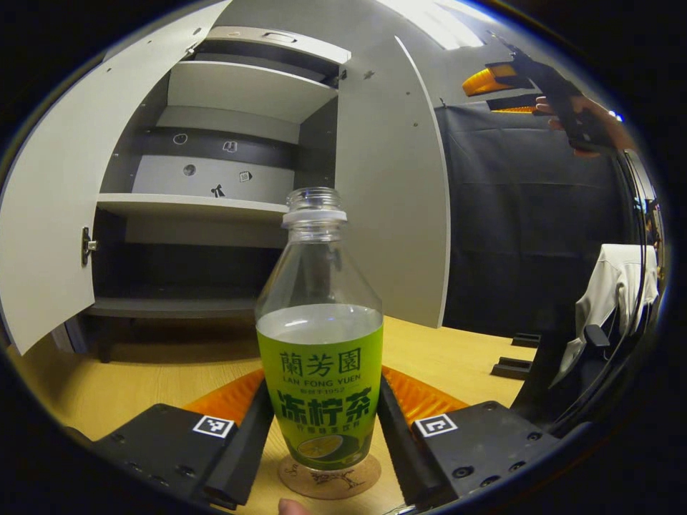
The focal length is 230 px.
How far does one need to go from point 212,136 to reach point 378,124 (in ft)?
1.673

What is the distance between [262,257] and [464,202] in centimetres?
112.4

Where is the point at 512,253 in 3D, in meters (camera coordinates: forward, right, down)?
(0.940, 0.871, -0.026)

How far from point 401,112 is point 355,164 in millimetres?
158

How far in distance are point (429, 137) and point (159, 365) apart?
63.3 centimetres

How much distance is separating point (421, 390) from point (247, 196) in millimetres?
687

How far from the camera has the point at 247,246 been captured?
601 mm

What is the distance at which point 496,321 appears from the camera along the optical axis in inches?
36.32

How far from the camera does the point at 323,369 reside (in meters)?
0.083

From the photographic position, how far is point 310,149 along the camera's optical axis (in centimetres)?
63.2

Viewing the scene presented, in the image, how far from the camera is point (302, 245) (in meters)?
0.106

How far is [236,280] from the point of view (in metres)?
0.584

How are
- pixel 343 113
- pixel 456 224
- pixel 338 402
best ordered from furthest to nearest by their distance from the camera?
1. pixel 456 224
2. pixel 343 113
3. pixel 338 402

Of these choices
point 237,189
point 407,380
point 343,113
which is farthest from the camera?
point 237,189

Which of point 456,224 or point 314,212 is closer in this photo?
point 314,212

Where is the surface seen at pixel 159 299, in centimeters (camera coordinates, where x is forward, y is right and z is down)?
(31.2, -33.2, 8.7)

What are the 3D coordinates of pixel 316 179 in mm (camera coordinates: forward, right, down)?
(590, -70, -244)

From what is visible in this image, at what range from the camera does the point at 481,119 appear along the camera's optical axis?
0.938 m

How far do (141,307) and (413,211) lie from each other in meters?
0.459

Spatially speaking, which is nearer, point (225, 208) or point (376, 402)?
point (376, 402)

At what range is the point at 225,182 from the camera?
1.895 feet

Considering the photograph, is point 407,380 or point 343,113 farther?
point 343,113

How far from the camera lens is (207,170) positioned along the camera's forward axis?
53.9 cm
